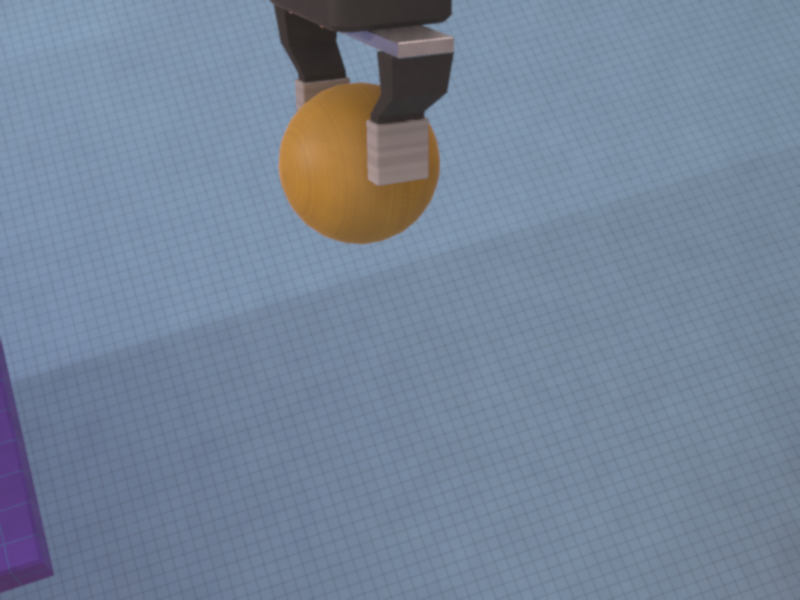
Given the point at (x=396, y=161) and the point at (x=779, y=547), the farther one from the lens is the point at (x=779, y=547).
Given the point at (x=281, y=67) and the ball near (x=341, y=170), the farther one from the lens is the point at (x=281, y=67).
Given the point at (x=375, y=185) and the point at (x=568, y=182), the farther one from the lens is the point at (x=568, y=182).
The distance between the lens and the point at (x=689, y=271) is 1.53 metres.
